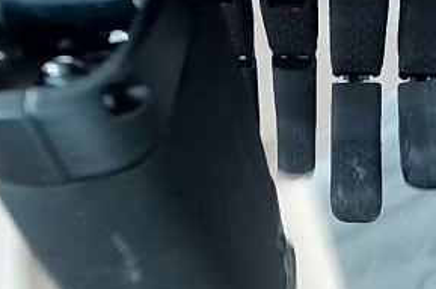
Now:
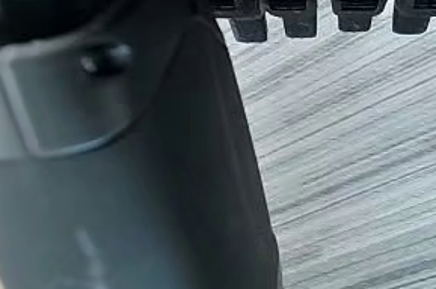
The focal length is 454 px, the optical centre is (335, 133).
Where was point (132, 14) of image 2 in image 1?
on the gripper
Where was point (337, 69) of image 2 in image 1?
out of view
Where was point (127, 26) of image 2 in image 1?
on the gripper
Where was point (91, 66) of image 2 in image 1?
on the gripper
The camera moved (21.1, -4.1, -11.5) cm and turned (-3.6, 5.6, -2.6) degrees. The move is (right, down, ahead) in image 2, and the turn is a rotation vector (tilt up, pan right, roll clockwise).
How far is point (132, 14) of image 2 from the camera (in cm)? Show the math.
In image 1: it moves with the camera, so can't triangulate
Depth by eye ~ 5.0 cm
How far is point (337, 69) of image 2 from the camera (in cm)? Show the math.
In image 1: out of view, so can't triangulate
Depth by eye ~ 75.0 cm
